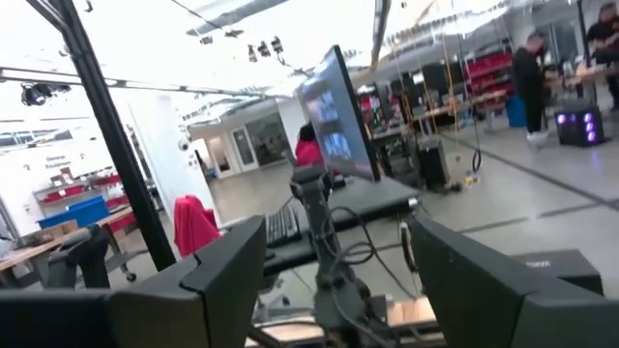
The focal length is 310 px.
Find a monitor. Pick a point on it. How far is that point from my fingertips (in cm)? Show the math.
Where the fingertips would meet: at (340, 228), depth ≈ 10.9 cm
Monitor: at (327, 96), depth ≈ 115.1 cm
Ahead = object depth - fingertip depth = 115.1 - 10.9 = 104.2 cm
Right of the fingertips ≈ 5.5 cm
Down from the fingertips ≈ -30.9 cm
Total distance = sqrt(ahead^2 + right^2 + down^2) = sqrt(104.2^2 + 5.5^2 + (-30.9)^2) = 108.8 cm
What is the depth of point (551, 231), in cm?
245.3
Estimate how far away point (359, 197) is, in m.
1.288
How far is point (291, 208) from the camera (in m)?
1.647
